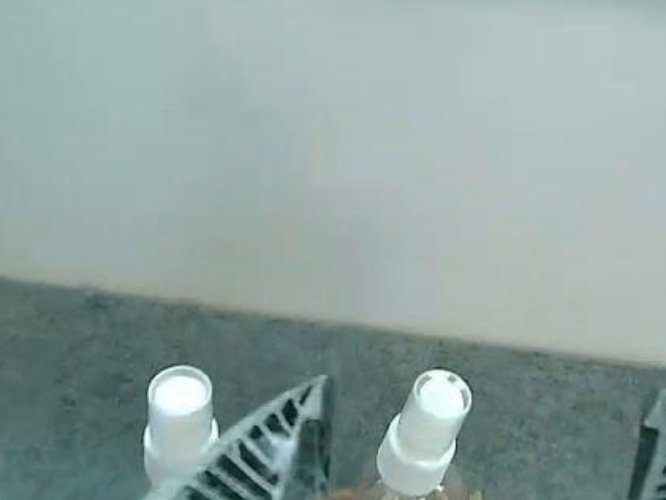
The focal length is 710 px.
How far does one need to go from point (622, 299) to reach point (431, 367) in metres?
0.110

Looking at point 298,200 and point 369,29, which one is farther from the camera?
point 298,200

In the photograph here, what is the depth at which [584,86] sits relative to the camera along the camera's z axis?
0.296 metres

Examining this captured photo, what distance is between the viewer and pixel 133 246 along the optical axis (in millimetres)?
423

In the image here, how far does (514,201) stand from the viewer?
1.123ft

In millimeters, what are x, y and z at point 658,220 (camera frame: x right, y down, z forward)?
(156, -14, 330)

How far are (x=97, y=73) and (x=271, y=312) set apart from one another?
162mm

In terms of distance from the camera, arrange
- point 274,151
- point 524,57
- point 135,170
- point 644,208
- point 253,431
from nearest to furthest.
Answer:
point 253,431, point 524,57, point 644,208, point 274,151, point 135,170

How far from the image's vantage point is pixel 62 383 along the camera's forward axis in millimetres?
400

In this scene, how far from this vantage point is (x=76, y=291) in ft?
1.482

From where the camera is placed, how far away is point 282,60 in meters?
0.323

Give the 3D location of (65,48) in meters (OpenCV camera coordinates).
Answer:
(-0.122, -0.093, 0.346)

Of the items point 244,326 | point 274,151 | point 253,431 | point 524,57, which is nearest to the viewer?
point 253,431

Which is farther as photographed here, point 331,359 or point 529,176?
point 331,359

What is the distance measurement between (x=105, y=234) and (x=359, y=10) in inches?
8.17

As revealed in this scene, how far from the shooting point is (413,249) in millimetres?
377

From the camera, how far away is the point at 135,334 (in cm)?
42.4

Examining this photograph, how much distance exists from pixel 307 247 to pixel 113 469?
14.7cm

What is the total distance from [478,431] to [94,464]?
0.191 m

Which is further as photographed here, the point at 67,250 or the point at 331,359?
the point at 67,250

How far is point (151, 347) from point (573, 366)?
23.9 cm

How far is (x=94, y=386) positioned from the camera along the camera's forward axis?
1.304 ft

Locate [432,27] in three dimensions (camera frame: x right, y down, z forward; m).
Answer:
(0.041, -0.092, 0.296)
